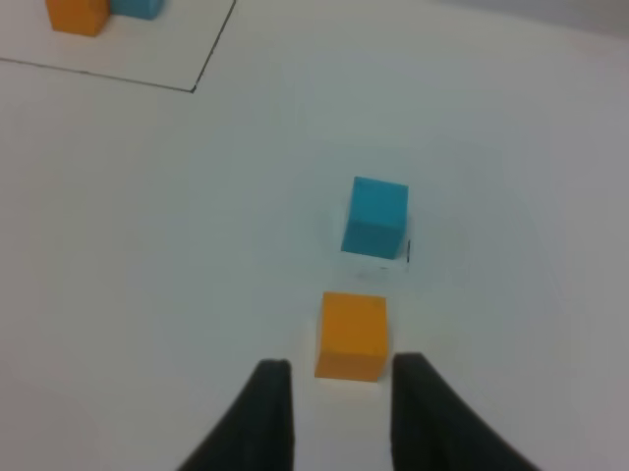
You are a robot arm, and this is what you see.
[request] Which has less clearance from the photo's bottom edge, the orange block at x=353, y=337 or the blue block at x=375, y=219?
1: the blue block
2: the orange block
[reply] 2
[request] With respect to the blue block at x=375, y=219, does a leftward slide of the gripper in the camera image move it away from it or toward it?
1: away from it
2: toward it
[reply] 1
